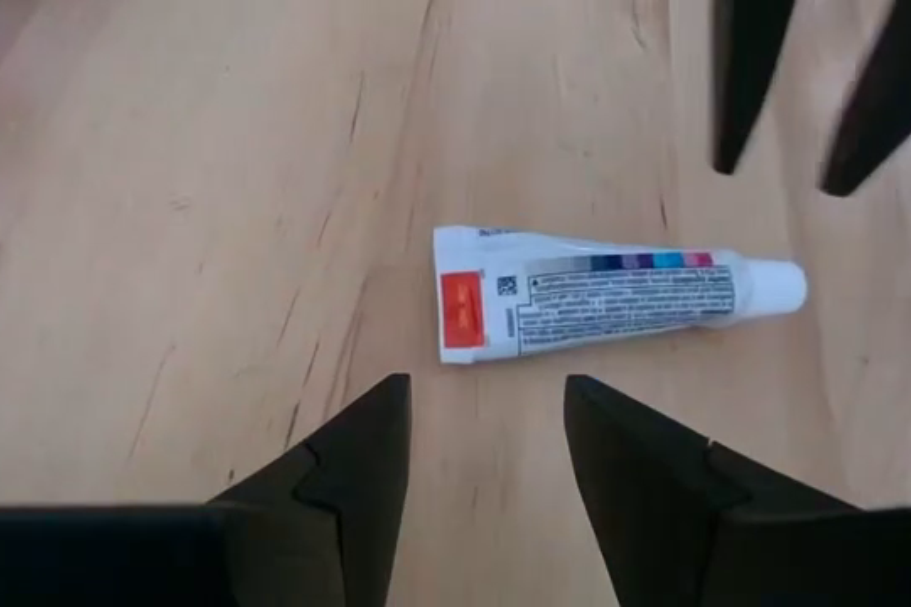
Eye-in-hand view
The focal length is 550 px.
Looking at the gripper, is the tube at pixel (x=614, y=304) off to its left or its right?
right
Along the gripper's pointing direction, would the tube at pixel (x=614, y=304) lie beyond a 5.1 centimeters advance? Reply YES or NO.
NO
